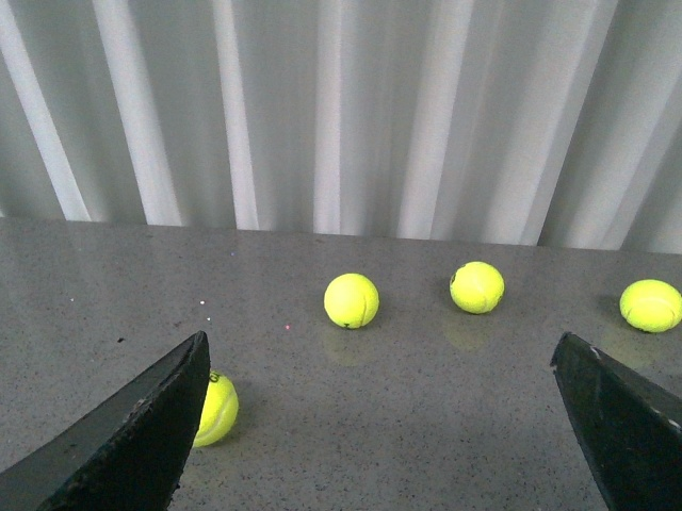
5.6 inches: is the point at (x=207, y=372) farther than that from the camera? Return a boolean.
false
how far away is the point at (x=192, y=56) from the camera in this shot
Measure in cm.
about 61.4 centimetres
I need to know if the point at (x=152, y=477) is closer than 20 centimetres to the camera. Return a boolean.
true
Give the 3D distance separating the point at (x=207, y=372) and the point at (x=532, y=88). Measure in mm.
about 665 millimetres
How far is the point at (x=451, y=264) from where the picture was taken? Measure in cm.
about 68.3 centimetres
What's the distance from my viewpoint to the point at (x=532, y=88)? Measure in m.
about 0.617 metres
